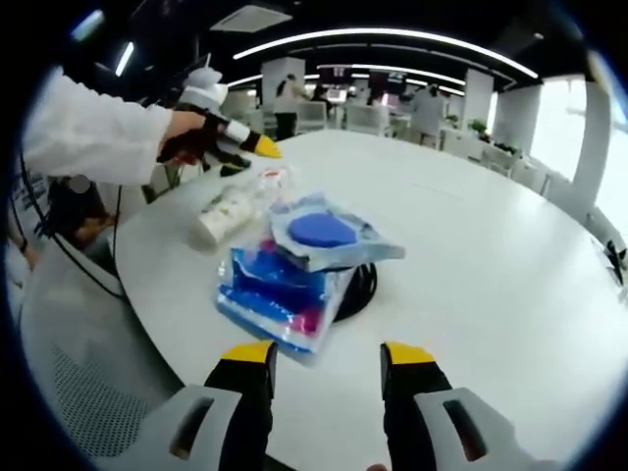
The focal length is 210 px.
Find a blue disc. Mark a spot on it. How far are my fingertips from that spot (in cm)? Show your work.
Where the fingertips would meet: at (341, 329), depth ≈ 12.8 cm
Blue disc: at (319, 230), depth ≈ 25.5 cm
Ahead = object depth − fingertip depth = 25.5 − 12.8 = 12.7 cm
Right of the fingertips ≈ -1.8 cm
Down from the fingertips ≈ -7.4 cm
Total distance = √(ahead² + right² + down²) = √(12.7² + (-1.8)² + (-7.4)²) = 14.8 cm
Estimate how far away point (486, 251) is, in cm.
28.1
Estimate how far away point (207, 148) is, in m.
0.24
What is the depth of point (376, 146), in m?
0.77
